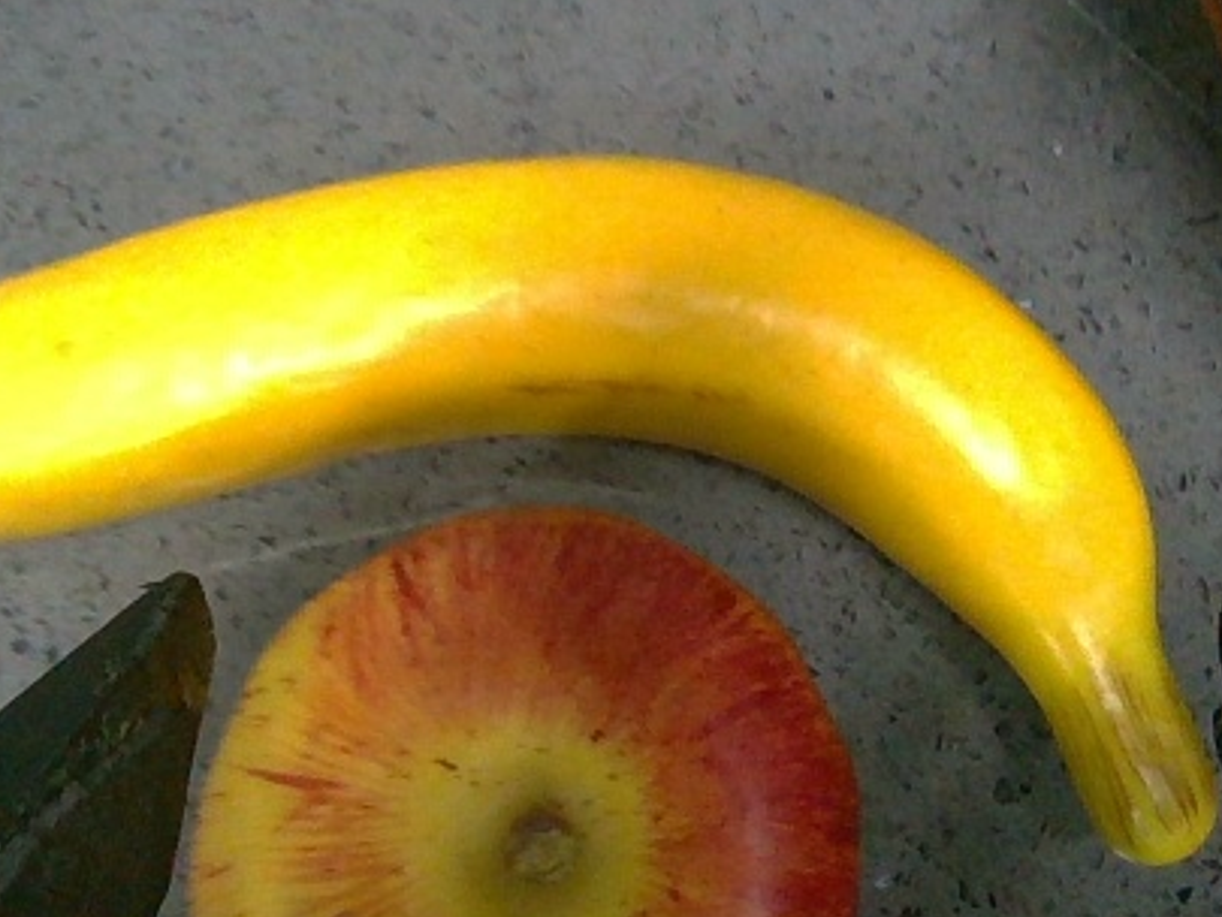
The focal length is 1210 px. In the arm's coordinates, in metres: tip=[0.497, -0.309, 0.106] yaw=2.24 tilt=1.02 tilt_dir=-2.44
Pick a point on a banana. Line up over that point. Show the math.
Banana: at (728, 315)
Where the gripper would land: (683, 634)
Gap right in the picture ≈ 0.007 m
Gap up in the picture ≈ 0.046 m
Picture right, in the arm's axes = (cos(yaw), sin(yaw)) = (cos(2.24), sin(2.24)) = (-0.620, 0.784)
Picture up, in the arm's axes = (-sin(yaw), cos(yaw)) = (-0.784, -0.620)
Move = gap right * picture right + gap up * picture up = 0.007 * (-0.620, 0.784) + 0.046 * (-0.784, -0.620) = (-0.040, -0.023) m
New position = tip + move = (0.497, -0.309) + (-0.040, -0.023) = (0.457, -0.332) m
Distance to move = sqrt((-0.040)^2 + (-0.023)^2) = 0.046 m
Lined up before moving (within 0.02 m)? 0.046 >= 0.02, so no
